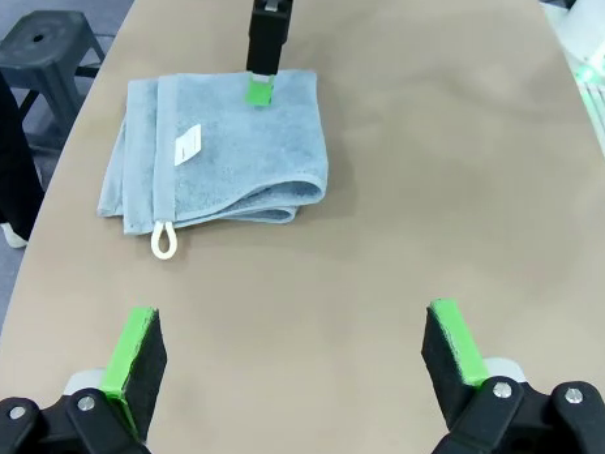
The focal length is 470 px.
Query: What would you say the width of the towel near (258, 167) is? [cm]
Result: The true width of the towel near (258, 167) is 20.8 centimeters.
